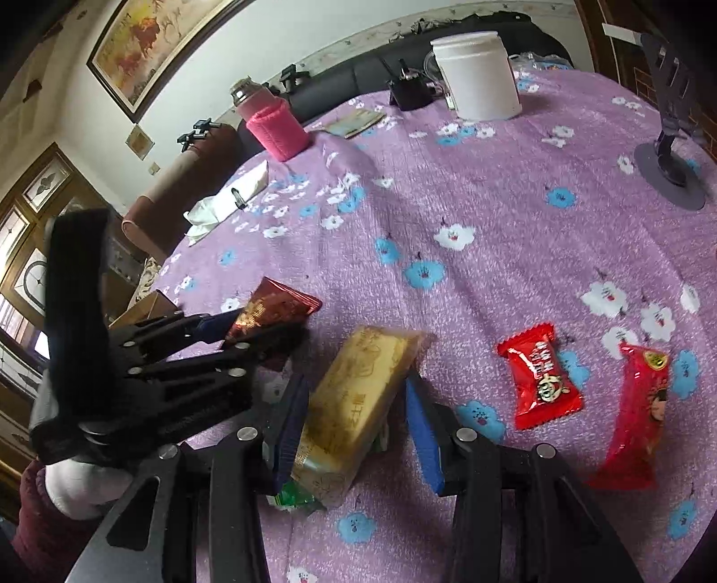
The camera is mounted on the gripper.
How far does the yellow snack packet located at 354,404 lie from the point of view of this shot? I need it in cm. Round it. Say it as you would aloud. Answer: eleven centimetres
Depth estimate for the small green wrapper located at 291,496, please. I need it in cm. Round it. Say it as you would aloud. Answer: ten centimetres
Now determine: the point at 289,519 or the point at 583,381, which is farther from the camera? Answer: the point at 289,519
